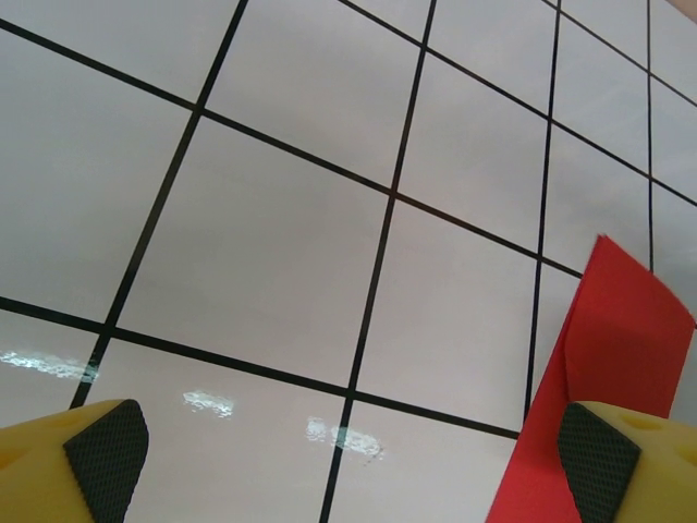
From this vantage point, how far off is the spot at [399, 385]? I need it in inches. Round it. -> The depth is 8 inches.
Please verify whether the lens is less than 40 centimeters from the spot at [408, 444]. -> yep
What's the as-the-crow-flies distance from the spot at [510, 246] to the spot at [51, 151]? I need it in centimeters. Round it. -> approx 22 centimeters
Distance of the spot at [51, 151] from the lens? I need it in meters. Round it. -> Close to 0.16 meters.
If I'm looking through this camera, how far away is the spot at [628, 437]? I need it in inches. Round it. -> 3 inches, roughly.
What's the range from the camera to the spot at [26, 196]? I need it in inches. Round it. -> Estimated at 6 inches.
